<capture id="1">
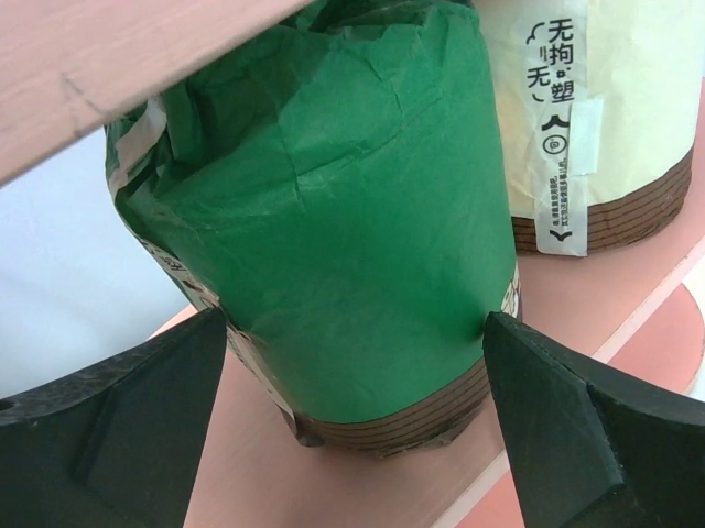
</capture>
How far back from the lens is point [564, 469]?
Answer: roughly 9.3 cm
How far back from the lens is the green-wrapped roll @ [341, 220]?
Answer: roughly 10.4 cm
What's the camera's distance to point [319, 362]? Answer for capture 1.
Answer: roughly 13.6 cm
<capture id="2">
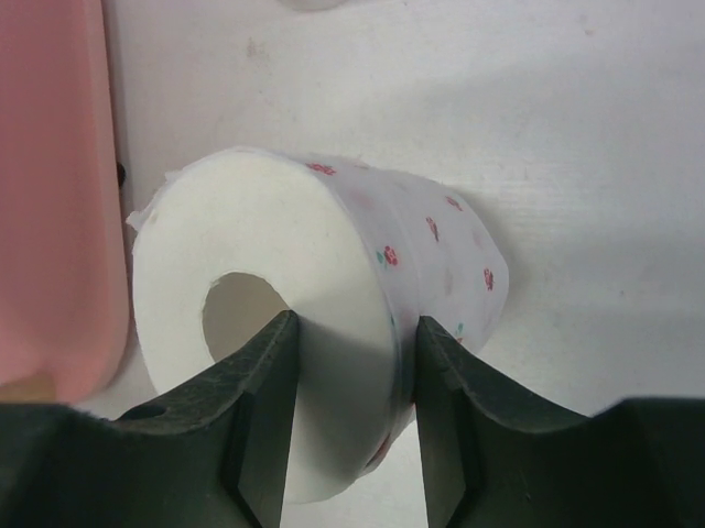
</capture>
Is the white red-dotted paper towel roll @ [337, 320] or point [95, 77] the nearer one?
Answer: the white red-dotted paper towel roll @ [337, 320]
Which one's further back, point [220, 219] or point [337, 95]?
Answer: point [337, 95]
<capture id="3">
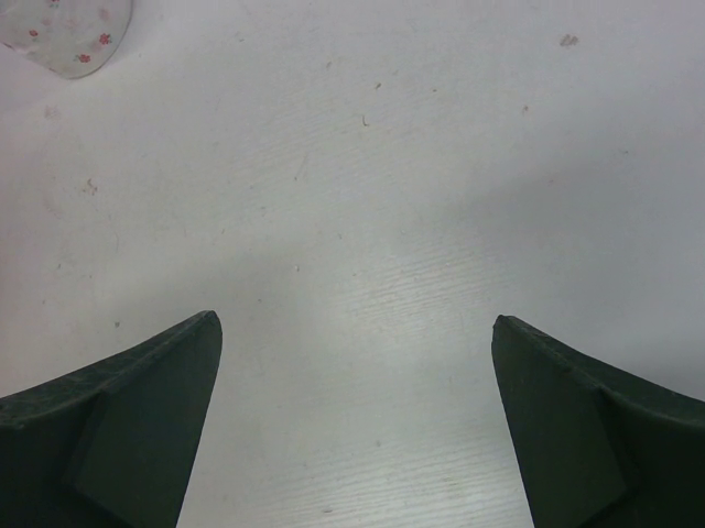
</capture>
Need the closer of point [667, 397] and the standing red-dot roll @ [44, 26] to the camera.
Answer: point [667, 397]
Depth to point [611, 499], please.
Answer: roughly 7.7 cm
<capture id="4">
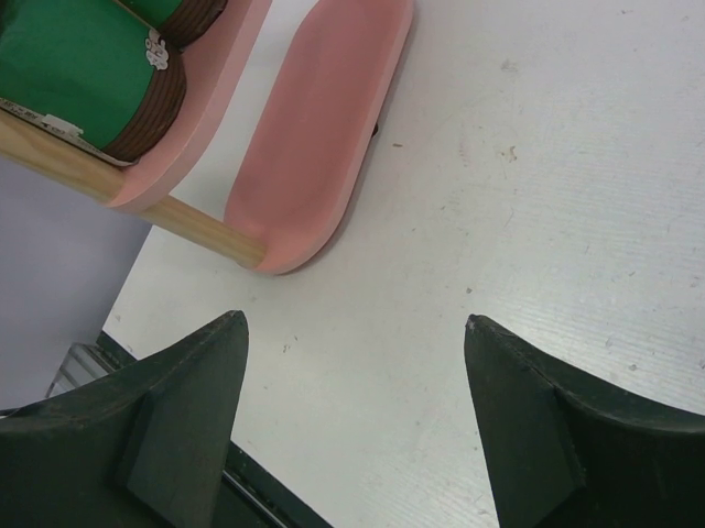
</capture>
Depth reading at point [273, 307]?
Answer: roughly 52.2 cm
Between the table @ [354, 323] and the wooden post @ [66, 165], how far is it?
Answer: roughly 26.7 cm
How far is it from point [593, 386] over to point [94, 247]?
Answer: roughly 77.3 cm
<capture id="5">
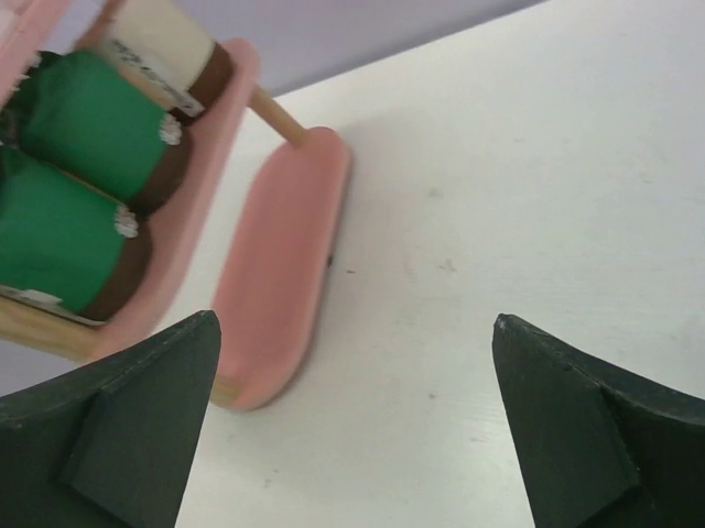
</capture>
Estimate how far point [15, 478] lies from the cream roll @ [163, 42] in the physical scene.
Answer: roughly 47.5 cm
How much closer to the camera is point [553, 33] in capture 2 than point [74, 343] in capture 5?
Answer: 15.7 cm
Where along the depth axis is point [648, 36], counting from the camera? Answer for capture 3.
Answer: roughly 29.4 cm
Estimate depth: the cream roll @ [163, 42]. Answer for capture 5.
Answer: roughly 45.1 cm
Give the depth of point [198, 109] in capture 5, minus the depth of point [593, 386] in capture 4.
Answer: 40.9 cm
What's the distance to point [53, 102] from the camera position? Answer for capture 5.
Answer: roughly 38.2 cm
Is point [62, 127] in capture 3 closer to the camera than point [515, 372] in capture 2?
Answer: no
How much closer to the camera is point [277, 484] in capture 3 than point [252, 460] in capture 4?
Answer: 14.0 cm
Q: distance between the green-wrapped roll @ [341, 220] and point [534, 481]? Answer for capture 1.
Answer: roughly 7.4 cm
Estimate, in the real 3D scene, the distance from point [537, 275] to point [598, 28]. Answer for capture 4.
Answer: roughly 22.9 cm
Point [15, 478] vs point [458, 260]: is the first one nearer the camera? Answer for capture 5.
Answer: yes
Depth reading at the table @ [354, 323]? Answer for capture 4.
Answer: roughly 45.0 cm
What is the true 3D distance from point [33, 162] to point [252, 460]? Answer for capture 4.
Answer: roughly 32.2 cm
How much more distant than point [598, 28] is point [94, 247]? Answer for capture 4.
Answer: roughly 32.0 cm
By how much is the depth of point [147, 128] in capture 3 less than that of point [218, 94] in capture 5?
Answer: 8.7 cm
